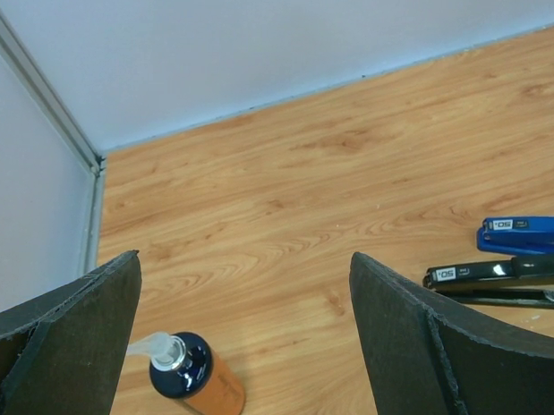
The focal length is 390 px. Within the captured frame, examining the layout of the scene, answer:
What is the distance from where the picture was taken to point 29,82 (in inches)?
23.73

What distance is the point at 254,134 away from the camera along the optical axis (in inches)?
27.48

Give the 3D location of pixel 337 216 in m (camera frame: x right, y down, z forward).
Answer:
(0.085, 0.013, 0.555)

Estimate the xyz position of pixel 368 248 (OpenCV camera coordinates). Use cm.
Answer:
(11.8, 5.3, 51.5)

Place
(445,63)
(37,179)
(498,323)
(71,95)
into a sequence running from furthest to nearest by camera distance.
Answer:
1. (445,63)
2. (71,95)
3. (37,179)
4. (498,323)

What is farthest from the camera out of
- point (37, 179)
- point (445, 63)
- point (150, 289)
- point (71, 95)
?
point (445, 63)

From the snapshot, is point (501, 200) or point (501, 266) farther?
point (501, 200)

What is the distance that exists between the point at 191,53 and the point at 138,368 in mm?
506

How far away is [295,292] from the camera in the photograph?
49.1 cm

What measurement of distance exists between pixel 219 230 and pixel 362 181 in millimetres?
224

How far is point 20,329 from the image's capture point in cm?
6.9

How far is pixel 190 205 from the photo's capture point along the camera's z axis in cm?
61.2

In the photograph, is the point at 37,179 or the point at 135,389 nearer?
the point at 135,389

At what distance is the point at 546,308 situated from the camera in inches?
17.16

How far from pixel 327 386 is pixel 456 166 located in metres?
0.364

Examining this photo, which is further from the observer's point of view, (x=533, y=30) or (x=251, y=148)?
(x=533, y=30)

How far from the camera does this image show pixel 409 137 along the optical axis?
24.87 inches

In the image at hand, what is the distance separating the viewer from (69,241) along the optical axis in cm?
59.6

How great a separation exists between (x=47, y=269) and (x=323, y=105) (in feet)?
1.734

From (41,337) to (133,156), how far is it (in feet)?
2.268

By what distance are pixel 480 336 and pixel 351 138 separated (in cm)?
59.8

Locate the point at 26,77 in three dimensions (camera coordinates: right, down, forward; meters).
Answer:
(-0.407, -0.212, 0.596)

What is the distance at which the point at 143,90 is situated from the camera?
0.691m
